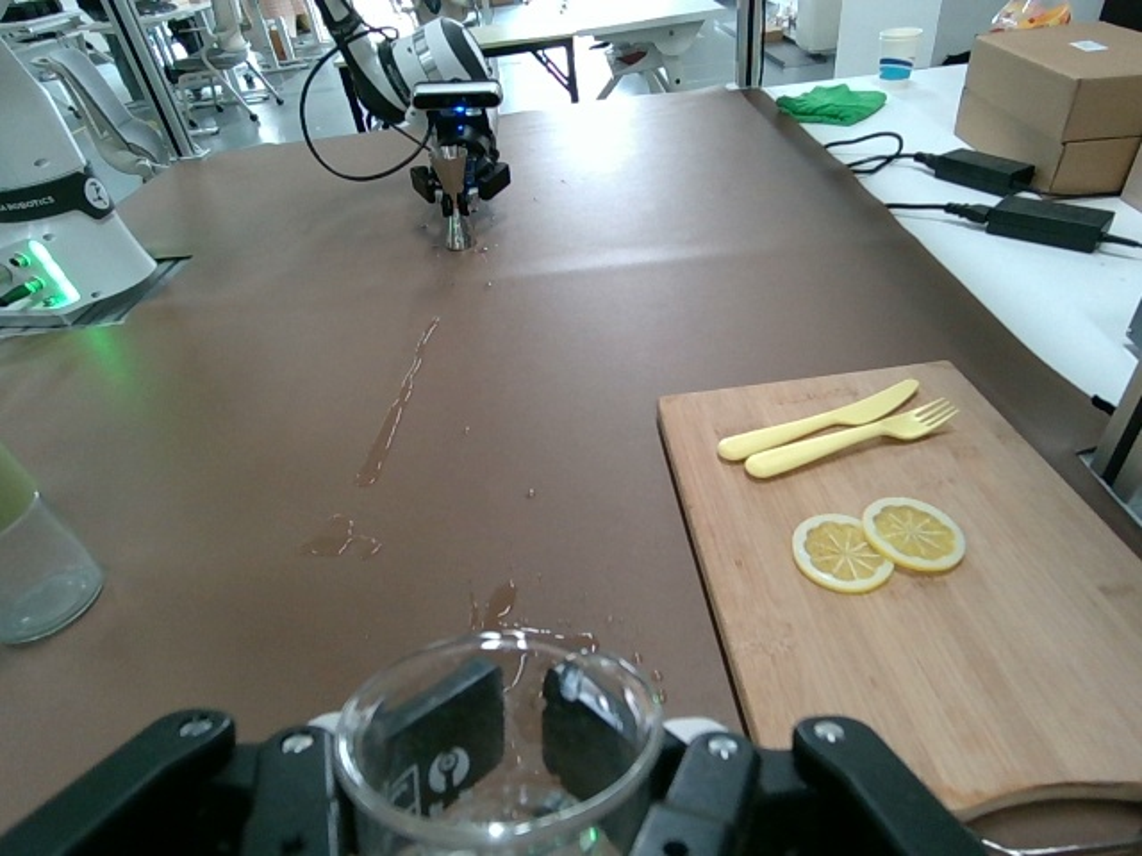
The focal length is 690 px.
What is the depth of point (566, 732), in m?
0.12
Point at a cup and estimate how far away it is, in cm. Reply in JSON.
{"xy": [513, 744], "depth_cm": 13.3}
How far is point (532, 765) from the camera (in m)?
0.13
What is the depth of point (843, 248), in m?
0.76
